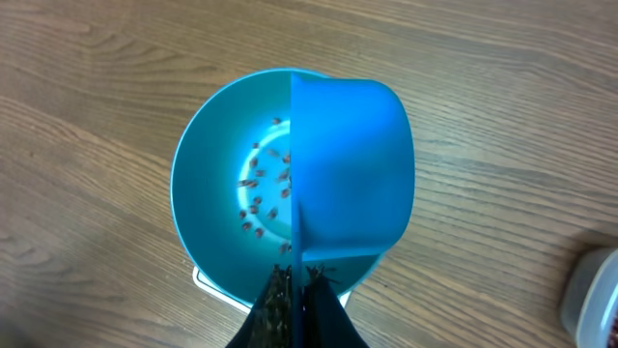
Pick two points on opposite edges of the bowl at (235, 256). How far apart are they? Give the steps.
True size ≈ 15.6 cm
Edge pixels: (216, 286), (260, 71)
Size in the image = √((260 − 216)² + (286 − 71)²) = 219 px
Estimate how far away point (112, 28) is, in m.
0.378
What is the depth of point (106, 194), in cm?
36.8
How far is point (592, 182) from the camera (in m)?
0.263
